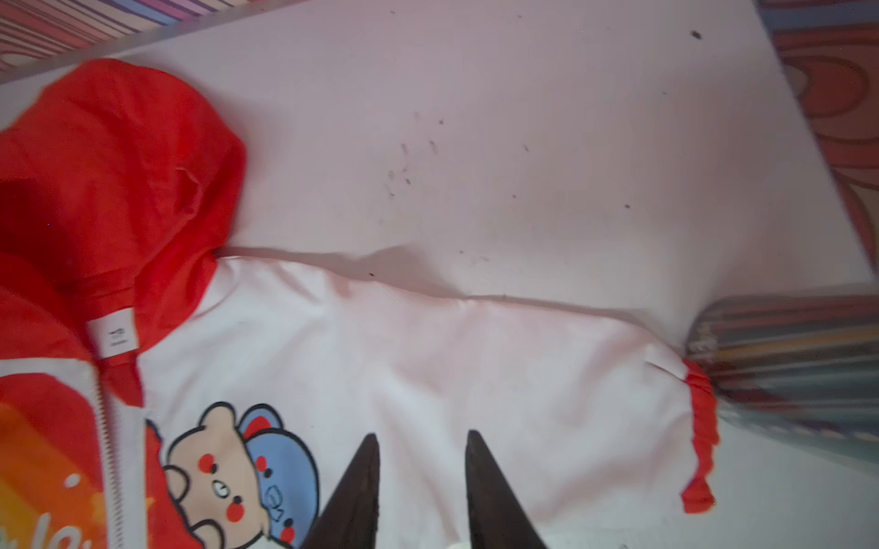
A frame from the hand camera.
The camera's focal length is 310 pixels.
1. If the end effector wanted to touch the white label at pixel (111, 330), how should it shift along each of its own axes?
Using the gripper's own axes, the move from the fingertips to the white label at pixel (111, 330) is 250 mm left, 57 mm down and 133 mm forward.
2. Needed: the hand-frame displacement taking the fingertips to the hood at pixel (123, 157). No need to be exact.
262 mm left, 54 mm up and 213 mm forward in the hand's frame.
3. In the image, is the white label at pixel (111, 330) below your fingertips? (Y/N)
N.
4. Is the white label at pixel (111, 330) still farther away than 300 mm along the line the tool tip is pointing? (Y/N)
N
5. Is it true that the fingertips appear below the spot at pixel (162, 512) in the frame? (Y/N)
N.
